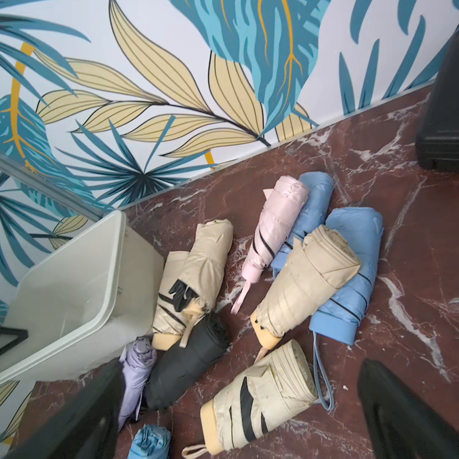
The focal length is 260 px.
The gripper is over the blue umbrella near (364, 243) and must go to the strapped beige umbrella near (263, 393). Which way across the image should it move, right or left?
left
When the wrist drifts left in the image from above the blue umbrella near (364, 243), is it going away from or toward the strapped beige umbrella near (263, 393)?
toward
If this picture were rotated 90 degrees clockwise, which of the strapped beige umbrella near (263, 393) or the blue umbrella near (364, 243) would be further left?
the strapped beige umbrella
Scanning the photo bottom row first and moving up, which gets encountered earlier, the strapped beige umbrella near (263, 393) or the blue umbrella near (364, 243)?
the strapped beige umbrella
